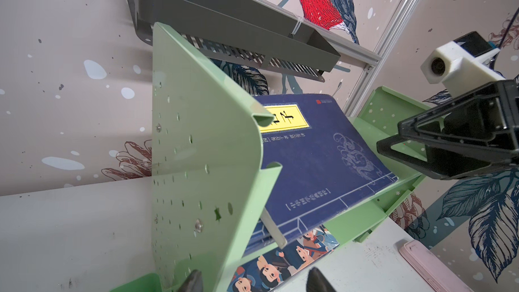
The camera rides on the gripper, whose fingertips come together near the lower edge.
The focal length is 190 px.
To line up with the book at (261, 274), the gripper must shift right.
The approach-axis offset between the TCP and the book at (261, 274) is 100 mm.
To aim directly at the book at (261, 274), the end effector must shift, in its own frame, down.
